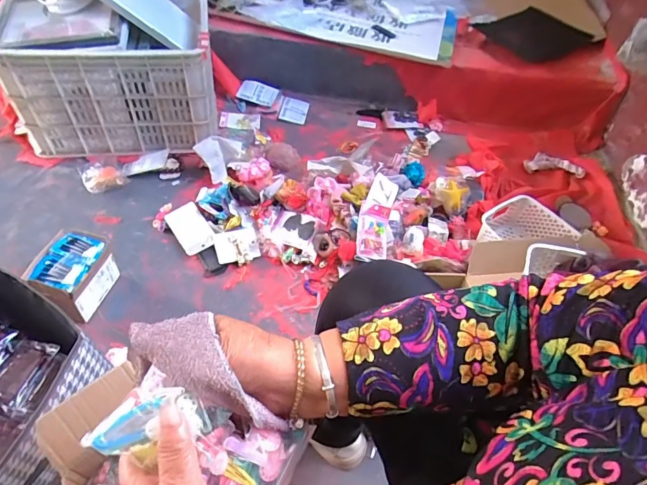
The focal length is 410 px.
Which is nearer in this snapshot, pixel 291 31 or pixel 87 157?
pixel 87 157

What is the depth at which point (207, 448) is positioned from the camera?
0.288m

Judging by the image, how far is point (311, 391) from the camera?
30.9 centimetres

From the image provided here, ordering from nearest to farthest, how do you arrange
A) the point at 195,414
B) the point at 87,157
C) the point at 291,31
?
the point at 195,414
the point at 87,157
the point at 291,31

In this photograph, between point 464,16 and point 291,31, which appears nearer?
point 291,31

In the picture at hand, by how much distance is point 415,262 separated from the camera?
946 millimetres

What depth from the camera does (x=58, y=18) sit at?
41.90 inches

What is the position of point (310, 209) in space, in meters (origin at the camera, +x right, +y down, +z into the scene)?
(-0.034, -0.082, 1.045)

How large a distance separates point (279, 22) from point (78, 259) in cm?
104.6

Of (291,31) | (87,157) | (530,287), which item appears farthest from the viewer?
(291,31)

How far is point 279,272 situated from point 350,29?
1014 millimetres

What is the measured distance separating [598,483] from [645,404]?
0.148 ft

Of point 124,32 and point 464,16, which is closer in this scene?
point 124,32

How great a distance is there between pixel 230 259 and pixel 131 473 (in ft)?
2.374

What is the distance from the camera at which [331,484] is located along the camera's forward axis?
708mm

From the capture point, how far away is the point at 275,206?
108.2 cm

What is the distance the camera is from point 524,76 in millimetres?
1397

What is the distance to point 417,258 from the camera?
3.145 ft

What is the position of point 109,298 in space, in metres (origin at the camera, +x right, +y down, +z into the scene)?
(-0.466, 0.122, 0.898)

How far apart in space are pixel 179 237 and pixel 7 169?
0.579 m

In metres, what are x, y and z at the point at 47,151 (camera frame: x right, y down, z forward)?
(-0.782, -0.258, 1.170)

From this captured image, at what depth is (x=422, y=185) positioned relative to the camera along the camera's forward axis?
1193mm

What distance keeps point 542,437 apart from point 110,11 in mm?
1247
